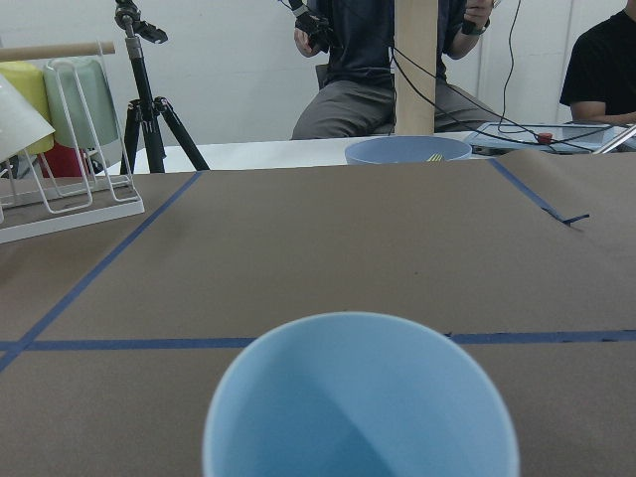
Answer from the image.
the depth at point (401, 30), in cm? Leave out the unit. 110.3
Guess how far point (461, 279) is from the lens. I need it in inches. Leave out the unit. 13.4
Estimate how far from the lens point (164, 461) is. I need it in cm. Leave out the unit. 20.9
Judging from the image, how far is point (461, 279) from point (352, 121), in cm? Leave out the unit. 111.6
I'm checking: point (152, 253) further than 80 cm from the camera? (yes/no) No
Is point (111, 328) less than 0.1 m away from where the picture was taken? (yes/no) No
